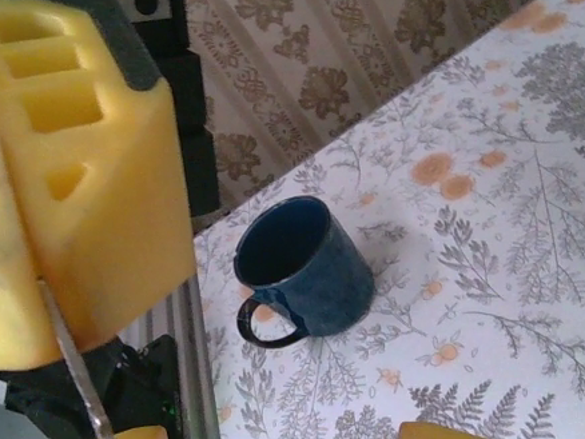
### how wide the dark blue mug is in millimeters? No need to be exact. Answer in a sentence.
The real-world width of the dark blue mug is close to 98 mm.

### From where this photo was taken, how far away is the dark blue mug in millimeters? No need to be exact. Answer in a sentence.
The distance from the camera to the dark blue mug is 368 mm.

